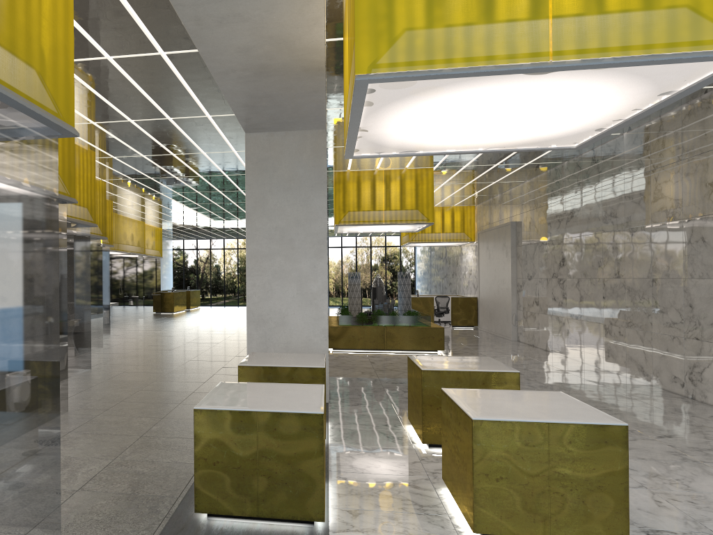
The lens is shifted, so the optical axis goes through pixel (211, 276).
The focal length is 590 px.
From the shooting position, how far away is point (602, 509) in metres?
5.24

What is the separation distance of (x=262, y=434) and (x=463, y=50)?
12.7ft

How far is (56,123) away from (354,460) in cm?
568

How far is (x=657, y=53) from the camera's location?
4.63 meters

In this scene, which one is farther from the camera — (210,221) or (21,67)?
(210,221)

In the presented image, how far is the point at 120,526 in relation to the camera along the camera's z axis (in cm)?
585

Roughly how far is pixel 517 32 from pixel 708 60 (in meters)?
1.44

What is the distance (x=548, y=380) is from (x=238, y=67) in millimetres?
10962

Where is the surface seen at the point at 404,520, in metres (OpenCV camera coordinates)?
(1.92, 2.45, 5.97)

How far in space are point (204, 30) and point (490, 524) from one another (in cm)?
599

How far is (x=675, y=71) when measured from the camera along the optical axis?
495 cm

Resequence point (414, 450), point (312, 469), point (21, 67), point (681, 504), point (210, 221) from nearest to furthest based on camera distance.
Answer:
point (21, 67), point (312, 469), point (681, 504), point (414, 450), point (210, 221)

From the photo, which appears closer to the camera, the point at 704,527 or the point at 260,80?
the point at 704,527

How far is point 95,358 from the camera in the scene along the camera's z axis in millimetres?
18293

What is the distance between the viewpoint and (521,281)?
2210 cm

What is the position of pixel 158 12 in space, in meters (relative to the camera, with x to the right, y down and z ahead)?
(-0.68, -3.43, 7.71)

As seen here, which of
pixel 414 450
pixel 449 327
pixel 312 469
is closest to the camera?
pixel 312 469

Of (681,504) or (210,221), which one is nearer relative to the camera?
(681,504)

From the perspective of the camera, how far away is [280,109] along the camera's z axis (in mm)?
10260

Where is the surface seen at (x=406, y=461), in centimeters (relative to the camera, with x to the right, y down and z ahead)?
(258, 245, 789)

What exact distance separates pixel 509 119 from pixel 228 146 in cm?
972

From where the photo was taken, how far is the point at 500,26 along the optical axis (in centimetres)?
485

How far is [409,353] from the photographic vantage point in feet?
62.7
